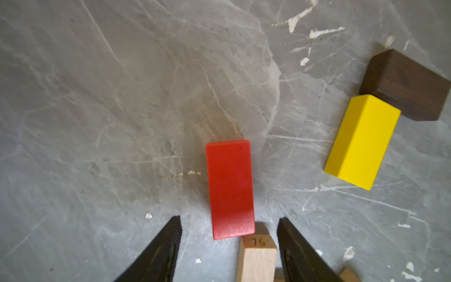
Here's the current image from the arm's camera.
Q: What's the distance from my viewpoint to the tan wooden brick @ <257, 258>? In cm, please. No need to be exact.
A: The depth of the tan wooden brick @ <257, 258> is 11 centimetres.
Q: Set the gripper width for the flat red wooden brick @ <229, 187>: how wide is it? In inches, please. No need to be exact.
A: The flat red wooden brick @ <229, 187> is roughly 1 inch across.
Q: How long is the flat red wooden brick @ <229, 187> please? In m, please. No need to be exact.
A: The true length of the flat red wooden brick @ <229, 187>, not its pixel size, is 0.06 metres.
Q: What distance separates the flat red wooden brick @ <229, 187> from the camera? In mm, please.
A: From the viewpoint of this photo, the flat red wooden brick @ <229, 187> is 104 millimetres away.
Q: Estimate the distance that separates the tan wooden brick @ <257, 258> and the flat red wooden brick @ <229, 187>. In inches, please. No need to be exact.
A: The actual distance between the tan wooden brick @ <257, 258> and the flat red wooden brick @ <229, 187> is close to 2 inches.
